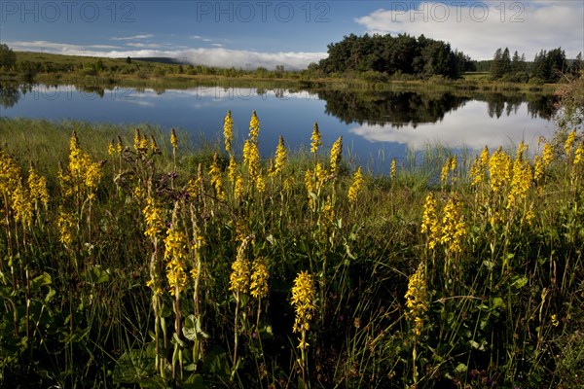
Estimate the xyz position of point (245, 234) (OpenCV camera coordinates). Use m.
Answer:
(-0.31, 0.27, 2.64)

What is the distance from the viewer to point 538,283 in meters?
3.52

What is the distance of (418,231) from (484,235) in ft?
2.17

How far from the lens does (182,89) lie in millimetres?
48125

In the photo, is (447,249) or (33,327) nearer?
(33,327)

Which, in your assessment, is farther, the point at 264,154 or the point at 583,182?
the point at 264,154

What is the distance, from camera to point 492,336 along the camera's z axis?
2643 millimetres

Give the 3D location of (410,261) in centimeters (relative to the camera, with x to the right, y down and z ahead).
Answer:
(110, 62, 367)

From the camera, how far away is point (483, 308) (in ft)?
9.42

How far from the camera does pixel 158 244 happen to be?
1.87m

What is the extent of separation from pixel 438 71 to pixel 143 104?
6510 cm

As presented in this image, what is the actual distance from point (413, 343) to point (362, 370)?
1.16 feet

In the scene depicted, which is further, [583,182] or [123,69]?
[123,69]

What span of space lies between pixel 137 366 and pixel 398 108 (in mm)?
32274

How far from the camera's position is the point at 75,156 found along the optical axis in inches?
122

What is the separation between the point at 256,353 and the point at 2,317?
160 cm

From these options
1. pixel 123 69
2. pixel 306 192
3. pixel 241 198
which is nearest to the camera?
pixel 241 198

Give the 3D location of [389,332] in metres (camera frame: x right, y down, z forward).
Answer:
(0.70, 0.98, 2.81)

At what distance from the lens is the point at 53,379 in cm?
224

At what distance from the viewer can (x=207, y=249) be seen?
3326mm

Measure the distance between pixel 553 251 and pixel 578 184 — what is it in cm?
214

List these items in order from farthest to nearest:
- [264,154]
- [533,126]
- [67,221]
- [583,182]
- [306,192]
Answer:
[533,126] > [264,154] > [306,192] > [583,182] > [67,221]

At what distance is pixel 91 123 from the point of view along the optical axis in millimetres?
17219
